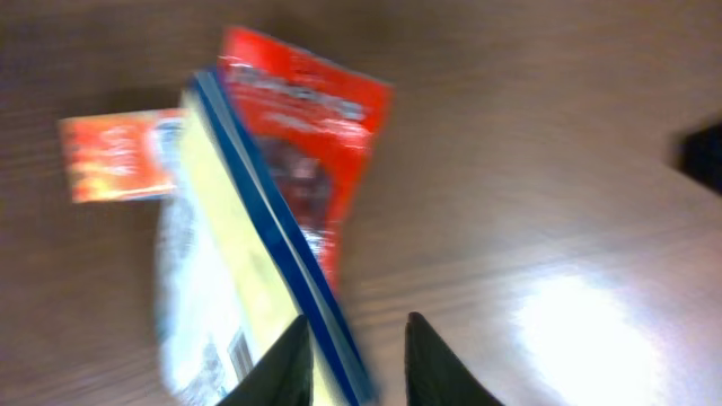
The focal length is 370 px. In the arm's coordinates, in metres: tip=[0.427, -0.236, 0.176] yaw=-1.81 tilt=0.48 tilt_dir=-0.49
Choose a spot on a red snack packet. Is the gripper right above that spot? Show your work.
Red snack packet: at (311, 106)
Spot straight below the gripper: (328, 251)
Error right in the image ≈ -0.014 m
Error up in the image ≈ 0.101 m
Image right, in the arm's axes = (cos(yaw), sin(yaw)) = (cos(-1.81), sin(-1.81)) = (-0.237, -0.972)
Image up, in the arm's axes = (-sin(yaw), cos(yaw)) = (0.972, -0.237)
Move = error right · image right + error up · image up = -0.014 · (-0.237, -0.972) + 0.101 · (0.972, -0.237) = (0.101, -0.010) m
New position = tip + move = (0.427, -0.236) + (0.101, -0.010) = (0.528, -0.246) m
Distance to move = √(0.101² + (-0.010)²) = 0.101 m
Lined up (within 0.02 m)? 0.101 ≥ 0.02, so no
